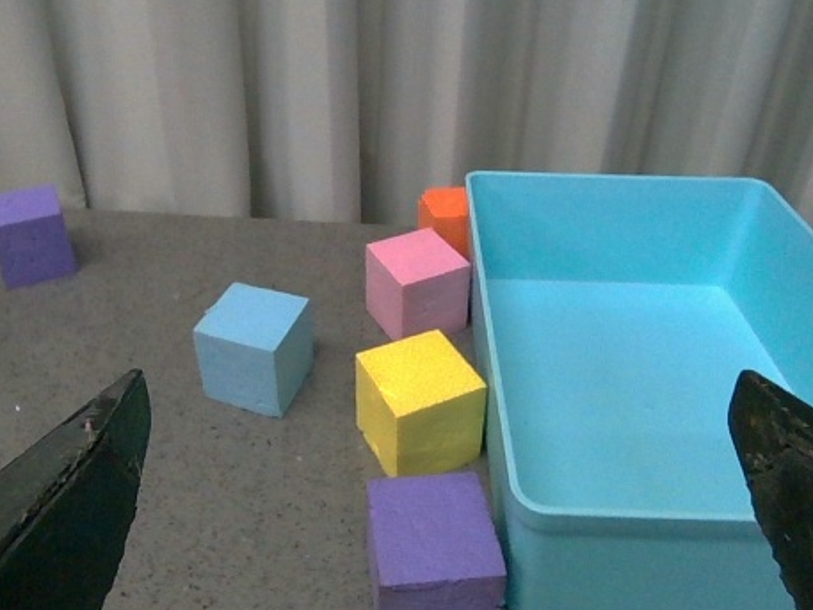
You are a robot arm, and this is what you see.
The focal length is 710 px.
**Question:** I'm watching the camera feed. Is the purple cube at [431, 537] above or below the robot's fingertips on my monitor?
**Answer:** In the photo, the purple cube at [431, 537] is below the robot's fingertips.

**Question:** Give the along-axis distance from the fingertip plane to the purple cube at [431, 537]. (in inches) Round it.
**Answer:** Around 5 in to go.

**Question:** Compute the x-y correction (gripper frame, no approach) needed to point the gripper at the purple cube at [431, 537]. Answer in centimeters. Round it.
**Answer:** Go 2 cm to the right and 22 cm down.

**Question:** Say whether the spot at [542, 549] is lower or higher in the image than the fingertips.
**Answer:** In the image, the spot at [542, 549] appears lower than the fingertips.

